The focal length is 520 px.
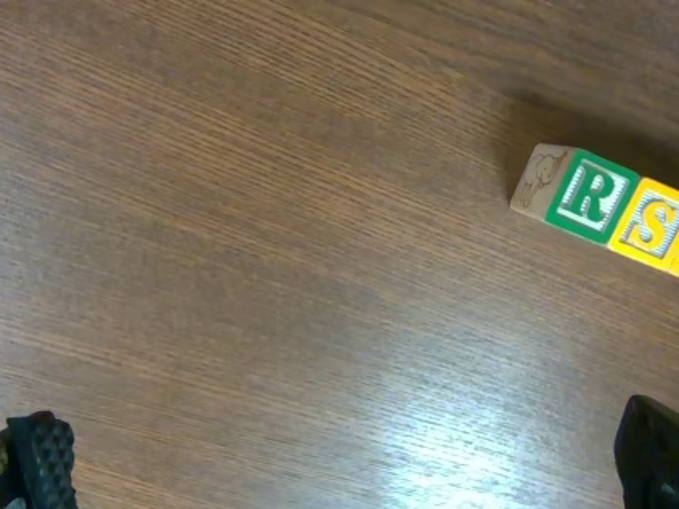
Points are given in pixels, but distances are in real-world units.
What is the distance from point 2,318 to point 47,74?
0.102 metres

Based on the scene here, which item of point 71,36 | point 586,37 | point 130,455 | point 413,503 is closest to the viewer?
point 71,36

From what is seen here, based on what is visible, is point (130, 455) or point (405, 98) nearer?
point (405, 98)

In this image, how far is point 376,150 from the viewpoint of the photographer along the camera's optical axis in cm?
21.6

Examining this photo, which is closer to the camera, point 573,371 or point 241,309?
point 241,309

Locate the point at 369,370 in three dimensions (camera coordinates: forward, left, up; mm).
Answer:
(242, -14, -54)

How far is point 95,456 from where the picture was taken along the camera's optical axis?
0.236m

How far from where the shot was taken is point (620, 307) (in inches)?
9.88

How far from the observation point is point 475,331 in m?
0.244

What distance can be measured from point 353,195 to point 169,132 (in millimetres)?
78

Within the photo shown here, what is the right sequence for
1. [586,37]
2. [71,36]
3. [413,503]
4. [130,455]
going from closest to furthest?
[71,36] < [586,37] < [130,455] < [413,503]

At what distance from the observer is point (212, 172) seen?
21.0cm

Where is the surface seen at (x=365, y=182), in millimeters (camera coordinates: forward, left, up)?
(219, -11, 30)

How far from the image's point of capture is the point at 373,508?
0.263 meters

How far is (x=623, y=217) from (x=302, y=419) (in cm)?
16.3

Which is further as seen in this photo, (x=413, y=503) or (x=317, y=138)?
(x=413, y=503)

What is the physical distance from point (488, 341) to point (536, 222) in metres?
0.059

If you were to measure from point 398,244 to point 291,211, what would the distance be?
49 mm

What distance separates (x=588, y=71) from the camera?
220 mm

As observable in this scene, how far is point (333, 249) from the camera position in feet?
0.739

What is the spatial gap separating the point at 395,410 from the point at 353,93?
14.6 centimetres

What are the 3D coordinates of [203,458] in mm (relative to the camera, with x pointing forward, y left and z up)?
(243, 64, -96)

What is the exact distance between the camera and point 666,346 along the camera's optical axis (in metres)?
0.260
